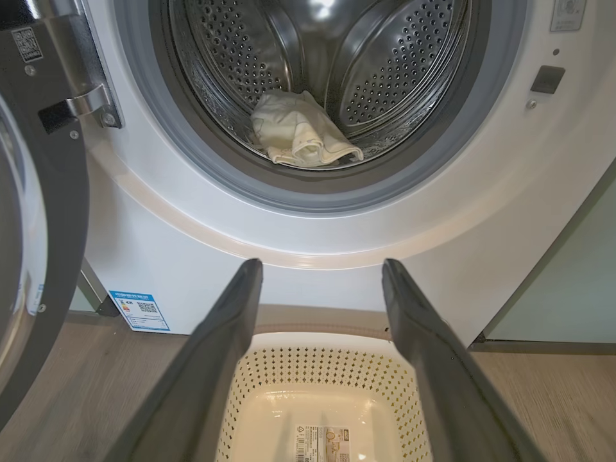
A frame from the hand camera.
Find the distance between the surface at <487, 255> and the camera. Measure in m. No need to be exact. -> 0.39 m
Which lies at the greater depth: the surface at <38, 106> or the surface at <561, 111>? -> the surface at <561, 111>
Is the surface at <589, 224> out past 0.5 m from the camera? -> nope
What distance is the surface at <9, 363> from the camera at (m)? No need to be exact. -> 0.24 m
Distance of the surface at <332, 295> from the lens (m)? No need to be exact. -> 0.46 m
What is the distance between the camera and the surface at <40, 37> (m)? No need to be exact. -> 0.22 m
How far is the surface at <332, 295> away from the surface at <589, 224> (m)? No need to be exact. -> 0.33 m
